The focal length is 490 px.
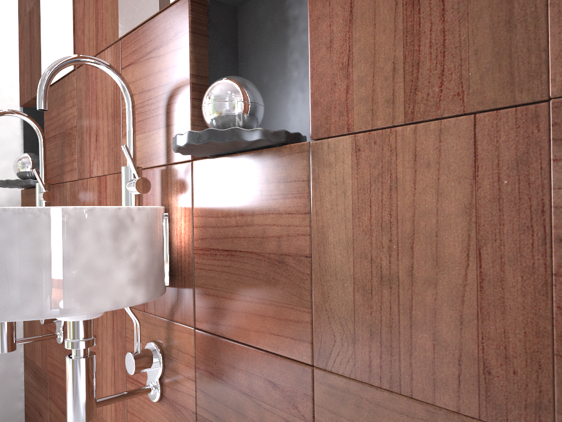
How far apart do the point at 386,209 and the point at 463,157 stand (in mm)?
113

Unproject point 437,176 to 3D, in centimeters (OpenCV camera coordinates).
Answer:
(17, -4, 53)

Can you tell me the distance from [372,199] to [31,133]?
1.71 meters

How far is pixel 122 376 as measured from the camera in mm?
1177

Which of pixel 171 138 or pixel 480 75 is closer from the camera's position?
pixel 480 75

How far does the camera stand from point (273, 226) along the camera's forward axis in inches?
29.4

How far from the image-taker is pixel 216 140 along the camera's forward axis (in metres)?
0.70

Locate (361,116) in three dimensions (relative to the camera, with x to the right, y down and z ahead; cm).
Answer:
(10, -12, 61)

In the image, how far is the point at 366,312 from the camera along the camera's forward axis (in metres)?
0.61

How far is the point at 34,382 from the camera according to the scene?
1.76 meters

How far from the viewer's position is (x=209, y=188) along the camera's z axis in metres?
0.88

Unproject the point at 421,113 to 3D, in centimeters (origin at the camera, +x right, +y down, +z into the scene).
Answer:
(16, -11, 55)

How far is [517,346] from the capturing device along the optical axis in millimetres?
473

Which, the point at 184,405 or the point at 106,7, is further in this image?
the point at 106,7

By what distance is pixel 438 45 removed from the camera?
53 cm

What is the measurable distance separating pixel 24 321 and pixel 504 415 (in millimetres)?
1831

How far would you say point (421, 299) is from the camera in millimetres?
553

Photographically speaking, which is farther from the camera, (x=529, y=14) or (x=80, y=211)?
(x=80, y=211)

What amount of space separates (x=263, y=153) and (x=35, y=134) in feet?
4.91

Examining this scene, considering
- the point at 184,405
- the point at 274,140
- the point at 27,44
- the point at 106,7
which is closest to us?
the point at 274,140

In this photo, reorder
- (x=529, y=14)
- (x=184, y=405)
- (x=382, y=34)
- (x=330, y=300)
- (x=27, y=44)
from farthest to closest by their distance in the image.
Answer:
(x=27, y=44), (x=184, y=405), (x=330, y=300), (x=382, y=34), (x=529, y=14)

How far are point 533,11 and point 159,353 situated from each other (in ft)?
2.90

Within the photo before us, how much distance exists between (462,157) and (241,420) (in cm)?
57
